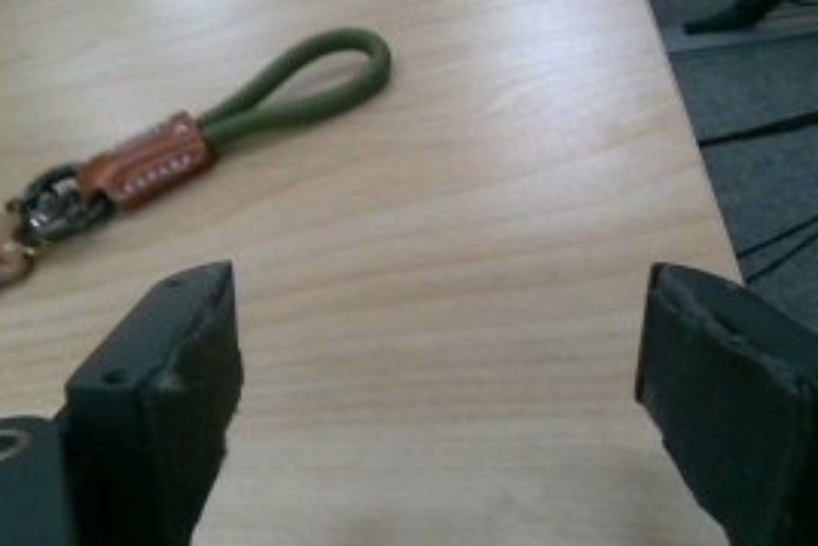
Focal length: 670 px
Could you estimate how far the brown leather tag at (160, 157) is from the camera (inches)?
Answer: ~7.8 inches
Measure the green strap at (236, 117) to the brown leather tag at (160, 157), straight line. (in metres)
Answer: ~0.026 metres
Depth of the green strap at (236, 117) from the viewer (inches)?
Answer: ~8.1 inches
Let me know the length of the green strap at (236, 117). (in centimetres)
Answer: ~6.6 centimetres
